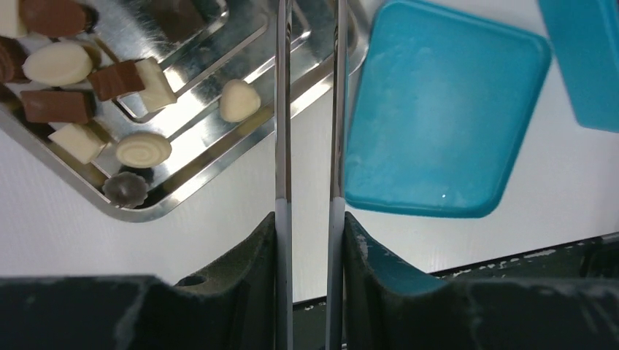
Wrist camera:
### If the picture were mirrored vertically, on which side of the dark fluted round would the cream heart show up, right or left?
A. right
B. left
A.

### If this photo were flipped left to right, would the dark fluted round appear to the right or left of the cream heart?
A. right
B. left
A.

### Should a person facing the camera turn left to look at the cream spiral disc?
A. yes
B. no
B.

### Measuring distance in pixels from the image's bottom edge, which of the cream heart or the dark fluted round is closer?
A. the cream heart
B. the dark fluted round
B.

